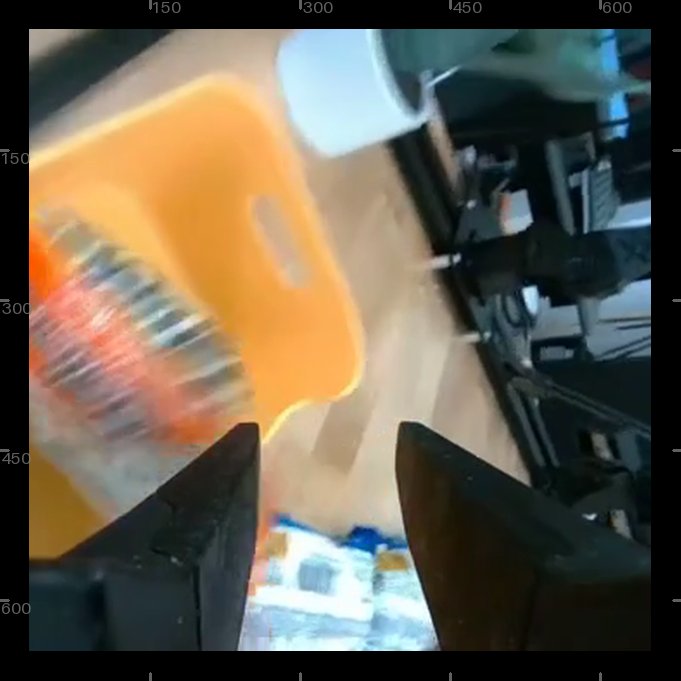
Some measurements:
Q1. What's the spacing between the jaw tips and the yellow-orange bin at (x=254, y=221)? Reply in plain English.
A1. It measures 168 mm.

